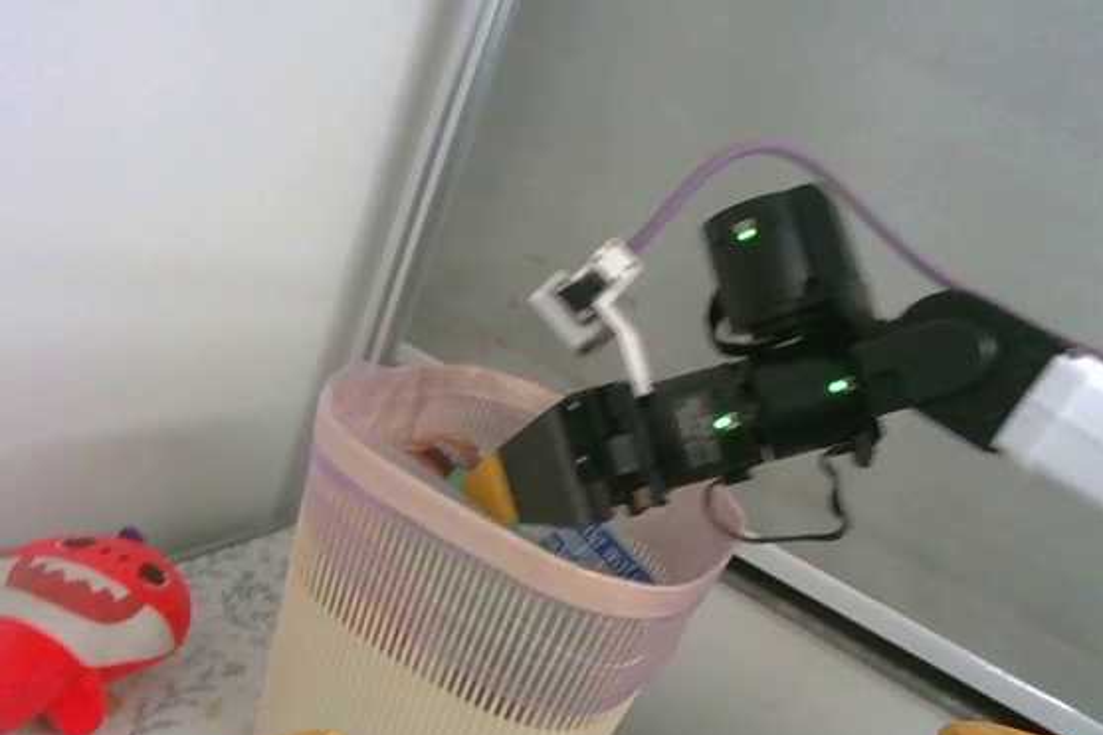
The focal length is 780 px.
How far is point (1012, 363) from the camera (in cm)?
33.7
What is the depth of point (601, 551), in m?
0.51
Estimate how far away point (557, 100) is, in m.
0.78
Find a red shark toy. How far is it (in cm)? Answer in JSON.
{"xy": [94, 605], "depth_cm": 51.7}
